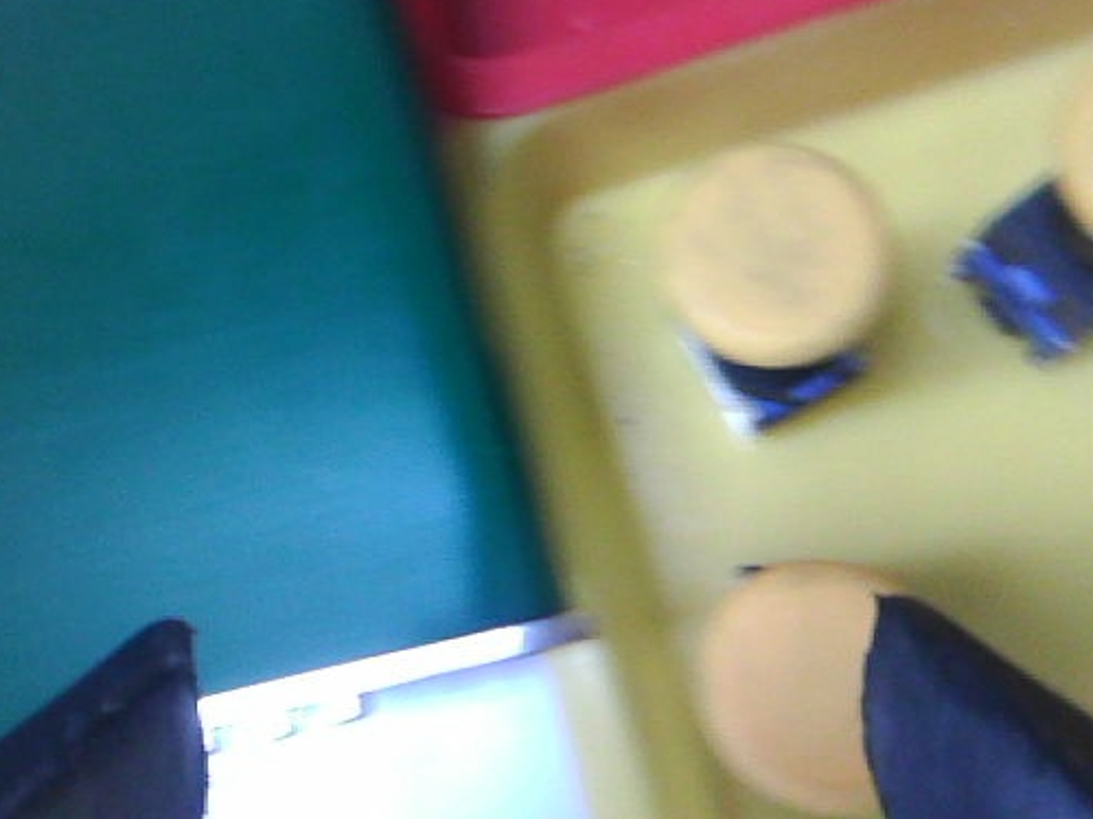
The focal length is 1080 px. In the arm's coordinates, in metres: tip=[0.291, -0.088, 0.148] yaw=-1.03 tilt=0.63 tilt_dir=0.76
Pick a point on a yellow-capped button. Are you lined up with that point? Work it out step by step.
Yellow-capped button: at (785, 642)
Going straight down, the gripper lands at: (635, 681)
Gap right in the picture: about 0.028 m
Gap up in the picture: about 0.006 m
Picture right, in the arm's axes = (cos(yaw), sin(yaw)) = (cos(-1.03), sin(-1.03)) = (0.515, -0.857)
Picture up, in the arm's axes = (-sin(yaw), cos(yaw)) = (0.857, 0.515)
Move = gap right * picture right + gap up * picture up = 0.028 * (0.515, -0.857) + 0.006 * (0.857, 0.515) = (0.020, -0.021) m
Goal = tip + move = (0.291, -0.088) + (0.020, -0.021) = (0.311, -0.109) m
Distance to move = sqrt(0.020^2 + (-0.021)^2) = 0.029 m
Lined up (within 0.02 m)? 0.029 >= 0.02, so no
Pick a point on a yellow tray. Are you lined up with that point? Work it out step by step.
Yellow tray: at (1048, 500)
Going straight down, the gripper lands at: (635, 681)
Gap right in the picture: about 0.091 m
Gap up in the picture: about 0.037 m
Picture right, in the arm's axes = (cos(yaw), sin(yaw)) = (cos(-1.03), sin(-1.03)) = (0.515, -0.857)
Picture up, in the arm's axes = (-sin(yaw), cos(yaw)) = (0.857, 0.515)
Move = gap right * picture right + gap up * picture up = 0.091 * (0.515, -0.857) + 0.037 * (0.857, 0.515) = (0.079, -0.059) m
Goal = tip + move = (0.291, -0.088) + (0.079, -0.059) = (0.370, -0.147) m
Distance to move = sqrt(0.079^2 + (-0.059)^2) = 0.099 m
Lined up (within 0.02 m)? 0.099 >= 0.02, so no
